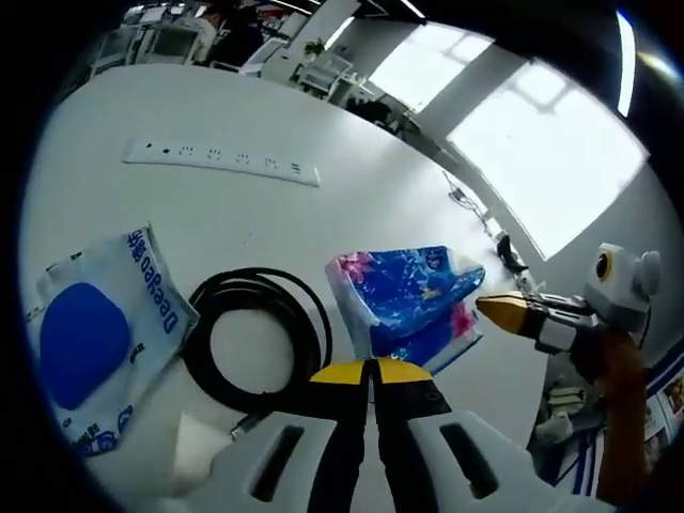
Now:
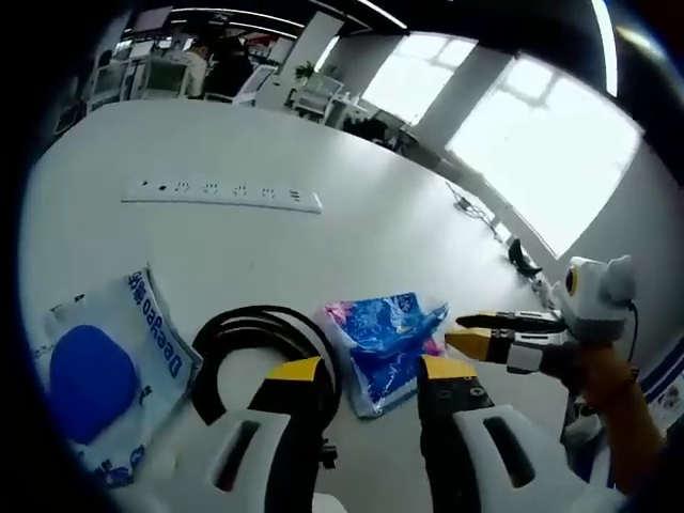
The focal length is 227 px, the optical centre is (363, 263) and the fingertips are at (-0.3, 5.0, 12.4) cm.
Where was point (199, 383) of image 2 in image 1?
[192, 342]
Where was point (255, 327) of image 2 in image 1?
[249, 289]
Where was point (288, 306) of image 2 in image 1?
[283, 269]
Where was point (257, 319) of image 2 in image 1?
[251, 281]
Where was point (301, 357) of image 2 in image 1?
[293, 320]
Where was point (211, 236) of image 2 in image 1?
[212, 200]
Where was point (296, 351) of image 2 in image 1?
[287, 312]
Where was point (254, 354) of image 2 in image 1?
[248, 315]
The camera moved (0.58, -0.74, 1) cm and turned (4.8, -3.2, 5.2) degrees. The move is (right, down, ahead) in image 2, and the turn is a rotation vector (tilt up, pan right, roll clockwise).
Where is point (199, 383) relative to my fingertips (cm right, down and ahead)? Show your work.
Same point in image 1: (192, 342)
Lens distortion: too large to triangulate
Depth ≈ 10.3 cm
Right of the camera ≈ -10.7 cm
Down from the camera ≈ 7.8 cm
Offset = (right, down, depth) - fingertips = (-10.7, 7.8, 10.3) - (-0.3, 5.0, 12.4) = (-10.4, 2.8, -2.1) cm
Would the fingertips close on that exact spot? no
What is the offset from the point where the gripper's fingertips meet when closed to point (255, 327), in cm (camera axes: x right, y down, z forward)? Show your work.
Same point in image 1: (249, 289)
Lens distortion: too large to triangulate
Depth ≈ 15.4 cm
Right of the camera ≈ -8.2 cm
Down from the camera ≈ 4.9 cm
Offset = (right, down, depth) - fingertips = (-8.2, 4.9, 15.4) - (-0.3, 5.0, 12.4) = (-7.9, -0.1, 3.0) cm
Would the fingertips close on that exact spot? no
